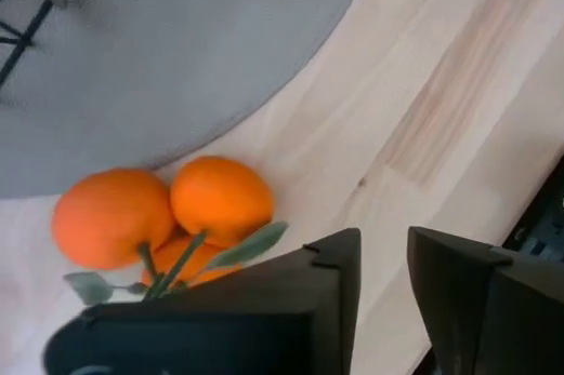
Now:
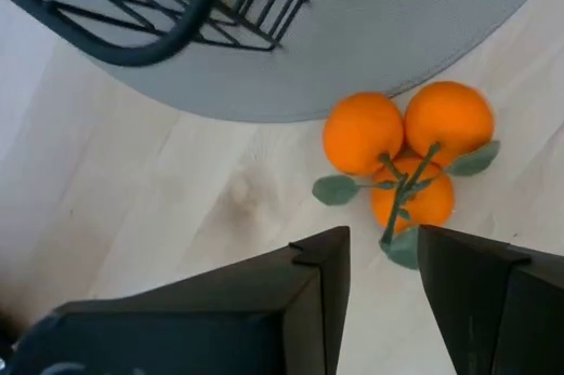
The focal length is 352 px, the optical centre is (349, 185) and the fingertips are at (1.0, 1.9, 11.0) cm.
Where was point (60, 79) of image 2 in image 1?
out of view
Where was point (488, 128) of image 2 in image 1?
[264, 208]
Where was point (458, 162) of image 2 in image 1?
[225, 254]
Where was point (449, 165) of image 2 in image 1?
[216, 257]
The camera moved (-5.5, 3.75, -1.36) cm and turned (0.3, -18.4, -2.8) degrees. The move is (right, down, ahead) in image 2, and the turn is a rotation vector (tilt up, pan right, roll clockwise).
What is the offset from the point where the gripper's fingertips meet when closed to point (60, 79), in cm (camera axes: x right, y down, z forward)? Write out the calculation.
Same point in image 1: out of view, so can't triangulate
Depth ≈ 22.0 cm
Right of the camera ≈ -18.4 cm
Down from the camera ≈ -6.7 cm
From the fingertips = (right, down, depth) - fingertips = (-18.4, -6.7, 22.0) - (1.0, 1.9, 11.0) = (-19.4, -8.6, 11.0) cm
Between the fingers? no
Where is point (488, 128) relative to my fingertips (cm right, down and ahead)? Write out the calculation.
Same point in image 1: (264, 208)
Lens distortion: small
Without the rotation = (264, 208) rotated by (-0.3, 18.4, 2.8) degrees = (378, 208)
Parallax in x = 378 - 488 = -110 px
Pixels from centre = 378 - 349 = 29 px
Depth = (focal length * move right - pixels from centre * move ahead) / parallax = (352 * (-5.5) - 29 * (-1.36)) / (-110) = (-1936 - (-39.44)) / (-110) = -1896.56 / (-110) = 17.2 cm
Right of the camera = (x - centre x) * depth / focal length = (488 - 349) * 17.2 / 352 = 6.8 cm
Down from the camera = (y - centre y) * depth / focal length = (128 - 185) * 17.2 / 352 = -2.8 cm
From the fingertips = (right, down, depth) - fingertips = (6.8, -2.8, 17.2) - (1.0, 1.9, 11.0) = (5.8, -4.7, 6.2) cm
Between the fingers? no
